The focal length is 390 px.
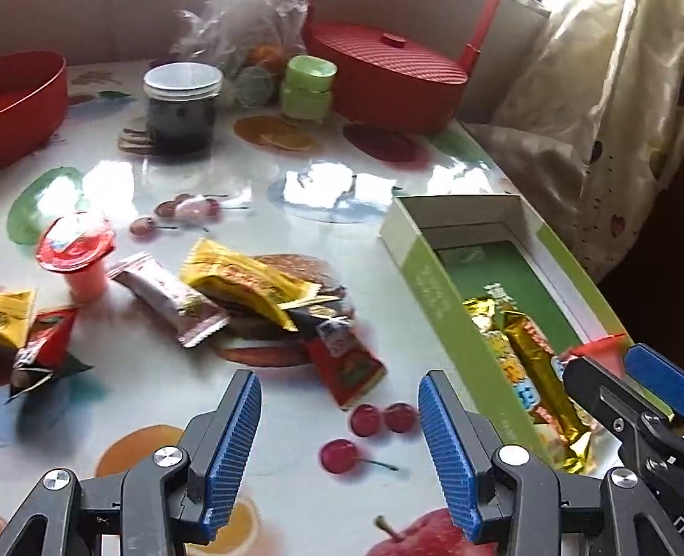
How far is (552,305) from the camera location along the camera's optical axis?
302mm

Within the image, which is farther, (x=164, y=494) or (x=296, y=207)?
(x=296, y=207)

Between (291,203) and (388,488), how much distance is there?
215 mm

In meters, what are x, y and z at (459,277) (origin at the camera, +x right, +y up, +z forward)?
(0.090, 0.001, 0.292)

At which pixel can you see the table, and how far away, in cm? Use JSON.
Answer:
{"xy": [314, 504], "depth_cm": 16.7}

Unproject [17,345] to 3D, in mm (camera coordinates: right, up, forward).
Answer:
(-176, -36, 157)

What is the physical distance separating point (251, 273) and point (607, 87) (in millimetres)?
673

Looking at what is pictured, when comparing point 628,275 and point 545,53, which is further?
point 628,275

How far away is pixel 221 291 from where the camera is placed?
0.22 meters

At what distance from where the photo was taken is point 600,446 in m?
0.22

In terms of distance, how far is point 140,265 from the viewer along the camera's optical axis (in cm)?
20.8

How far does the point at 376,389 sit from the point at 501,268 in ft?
0.55

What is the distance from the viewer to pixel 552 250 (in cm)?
31.4

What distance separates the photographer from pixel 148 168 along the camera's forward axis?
0.29m

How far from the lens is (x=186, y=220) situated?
0.862 ft

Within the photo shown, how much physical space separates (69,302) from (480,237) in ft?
1.05

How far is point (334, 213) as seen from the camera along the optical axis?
0.31 metres

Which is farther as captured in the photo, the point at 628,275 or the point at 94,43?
the point at 628,275
